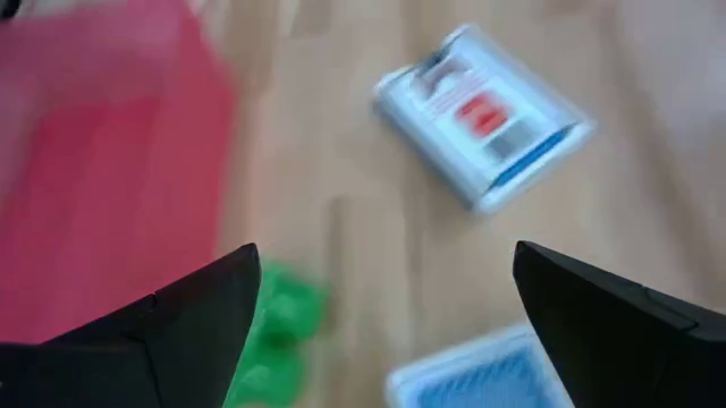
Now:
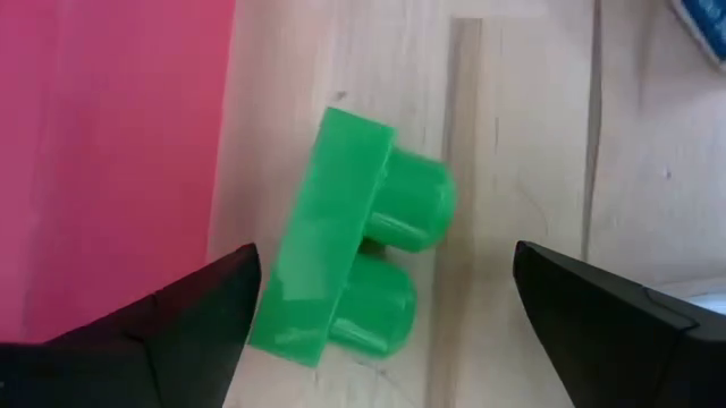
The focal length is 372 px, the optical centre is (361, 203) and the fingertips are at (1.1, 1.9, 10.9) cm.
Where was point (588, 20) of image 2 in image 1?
[399, 197]
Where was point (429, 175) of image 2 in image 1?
[301, 291]
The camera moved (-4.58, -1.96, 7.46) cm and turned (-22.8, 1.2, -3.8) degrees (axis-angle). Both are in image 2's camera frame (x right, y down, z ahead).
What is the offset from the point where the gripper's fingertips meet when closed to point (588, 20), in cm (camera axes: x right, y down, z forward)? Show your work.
Match in image 1: (399, 197)
Lens distortion: small
Without the rotation = (399, 197) rotated by (22.8, -1.2, 3.8) degrees = (400, 42)
Parallax in x = 400 - 588 = -188 px
Pixels from centre = 400 - 361 = 39 px
Depth = (focal length · move right - pixels from centre · move ahead) / parallax = (372 · (-4.58) - 39 · 7.46) / (-188) = (-1703.76 - 290.94) / (-188) = -1994.7 / (-188) = 10.6 cm
Right of the camera ≈ 6.6 cm
Down from the camera ≈ -5.3 cm
Offset = (right, down, depth) - fingertips = (6.6, -5.3, 10.6) - (1.1, 1.9, 10.9) = (5.5, -7.2, -0.3) cm
Would closing now pinch that exact spot? no
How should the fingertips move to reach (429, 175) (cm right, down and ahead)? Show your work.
Match in image 1: (301, 291)
Lens distortion: small
Without the rotation = (301, 291) rotated by (22.8, -1.2, 3.8) degrees = (293, 137)
Parallax in x = 293 - 429 = -136 px
Pixels from centre = 293 - 361 = -68 px
Depth = (focal length · move right - pixels from centre · move ahead) / parallax = (372 · (-4.58) - (-68) · 7.46) / (-136) = (-1703.76 - (-507.28)) / (-136) = -1196.48 / (-136) = 8.8 cm
Right of the camera = (x - centre x) · depth / focal length = (429 - 361) · 8.8 / 372 = 1.6 cm
Down from the camera = (y - centre y) · depth / focal length = (175 - 203) · 8.8 / 372 = -0.7 cm
Offset = (right, down, depth) - fingertips = (1.6, -0.7, 8.8) - (1.1, 1.9, 10.9) = (0.5, -2.6, -2.1) cm
Would closing now pinch that exact spot? no
